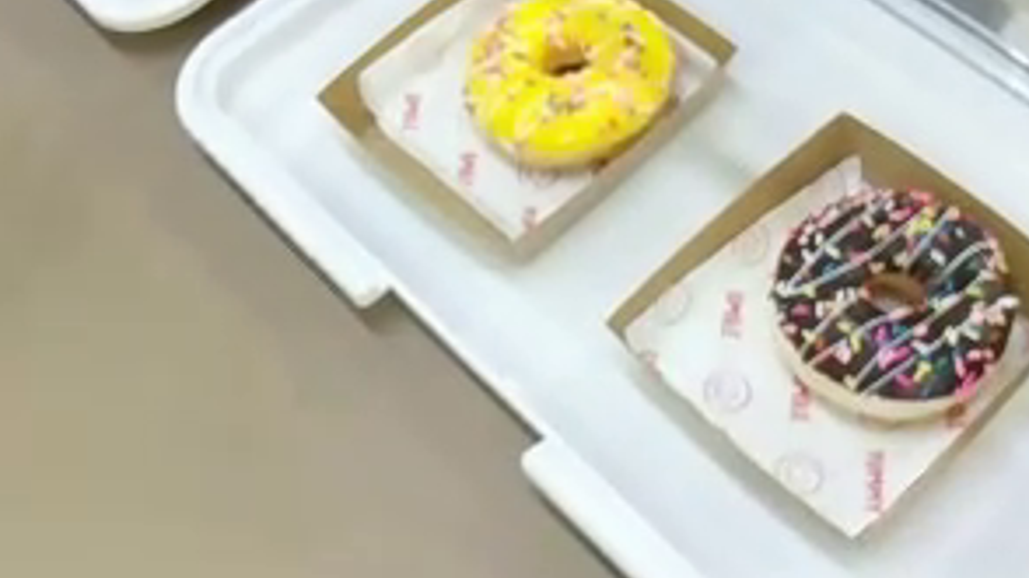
> If the fingers spread to 50 mm, is the sprinkled donut at <894, 306> narrow enough for them? Answer in JSON.
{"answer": false}
> To reach the yellow donut at <568, 78>, does the sprinkled donut at <894, 306> need to go left or right, judging by the image? Answer in JSON.
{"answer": "left"}
> Direction in the image for moving the yellow donut at <568, 78> to the sprinkled donut at <894, 306>? Answer up or down. Answer in JSON.
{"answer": "down"}
